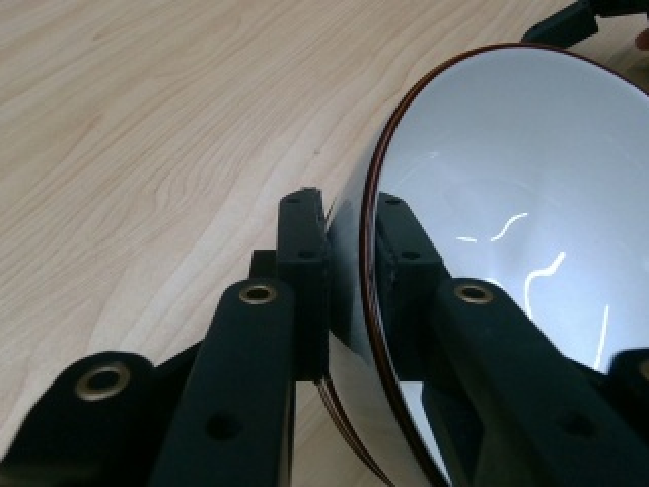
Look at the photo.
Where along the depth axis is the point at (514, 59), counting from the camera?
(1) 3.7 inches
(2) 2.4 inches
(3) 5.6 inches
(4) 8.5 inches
(3)
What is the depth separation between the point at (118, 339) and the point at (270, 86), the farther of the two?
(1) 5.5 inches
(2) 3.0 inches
(2)
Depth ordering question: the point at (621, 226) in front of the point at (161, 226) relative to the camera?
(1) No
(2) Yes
(2)
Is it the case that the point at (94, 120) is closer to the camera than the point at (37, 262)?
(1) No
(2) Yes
(1)
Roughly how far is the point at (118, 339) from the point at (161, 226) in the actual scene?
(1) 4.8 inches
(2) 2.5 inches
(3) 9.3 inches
(2)
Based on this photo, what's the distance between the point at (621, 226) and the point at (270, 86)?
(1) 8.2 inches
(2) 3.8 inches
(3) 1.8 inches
(1)
